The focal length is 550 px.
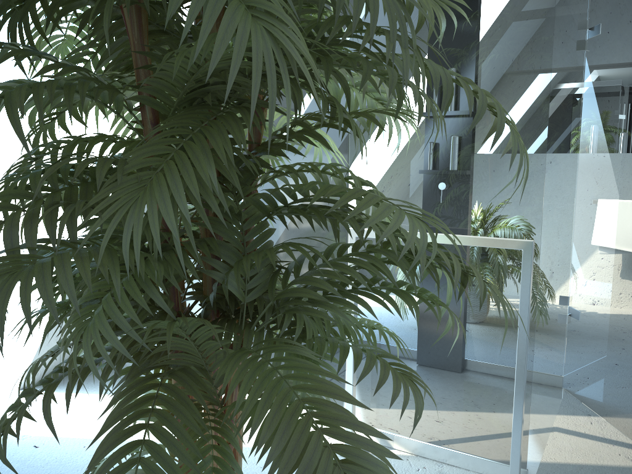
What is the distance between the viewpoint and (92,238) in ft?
2.64

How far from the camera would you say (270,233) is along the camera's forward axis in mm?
915

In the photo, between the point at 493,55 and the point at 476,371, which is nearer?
the point at 493,55

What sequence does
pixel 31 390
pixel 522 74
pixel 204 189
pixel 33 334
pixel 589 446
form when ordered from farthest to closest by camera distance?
pixel 33 334
pixel 589 446
pixel 522 74
pixel 31 390
pixel 204 189

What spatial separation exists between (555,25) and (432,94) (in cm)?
112

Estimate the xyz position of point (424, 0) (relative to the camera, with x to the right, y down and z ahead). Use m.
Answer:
(0.20, -0.45, 1.03)

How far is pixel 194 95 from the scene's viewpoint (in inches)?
31.4

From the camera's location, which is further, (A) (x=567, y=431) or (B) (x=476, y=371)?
(A) (x=567, y=431)

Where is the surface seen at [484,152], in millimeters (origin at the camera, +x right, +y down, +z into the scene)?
(567, -283, 1838)

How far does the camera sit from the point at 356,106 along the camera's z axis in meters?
1.27

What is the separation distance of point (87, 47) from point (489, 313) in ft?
4.84

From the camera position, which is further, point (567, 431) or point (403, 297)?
point (567, 431)

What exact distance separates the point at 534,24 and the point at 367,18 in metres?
0.59

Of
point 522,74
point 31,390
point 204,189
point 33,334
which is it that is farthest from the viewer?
point 33,334

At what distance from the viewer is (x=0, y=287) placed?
0.57 m

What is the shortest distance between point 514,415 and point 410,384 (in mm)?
1152

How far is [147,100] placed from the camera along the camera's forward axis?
0.76 m

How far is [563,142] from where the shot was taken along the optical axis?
8.61 feet

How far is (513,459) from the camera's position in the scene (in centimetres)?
176

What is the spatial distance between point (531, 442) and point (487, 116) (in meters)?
1.31

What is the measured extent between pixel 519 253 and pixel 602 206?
2.82 feet

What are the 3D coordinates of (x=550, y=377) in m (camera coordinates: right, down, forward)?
(1.18, 0.71, 2.76)

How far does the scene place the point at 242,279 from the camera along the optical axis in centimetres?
86
